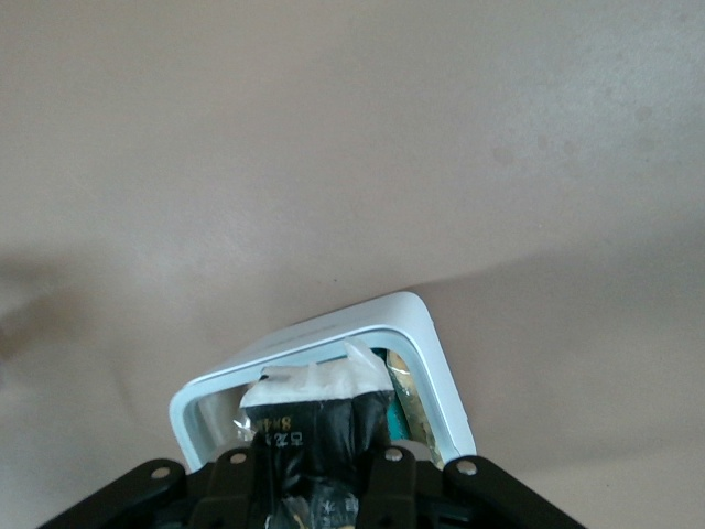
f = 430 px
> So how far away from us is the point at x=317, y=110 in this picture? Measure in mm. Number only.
313
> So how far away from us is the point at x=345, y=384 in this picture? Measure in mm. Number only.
127
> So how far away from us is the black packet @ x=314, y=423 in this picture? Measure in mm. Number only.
120
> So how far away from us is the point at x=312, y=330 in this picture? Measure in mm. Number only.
268
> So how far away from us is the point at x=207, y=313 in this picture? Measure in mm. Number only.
357
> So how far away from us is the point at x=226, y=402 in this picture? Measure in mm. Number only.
243
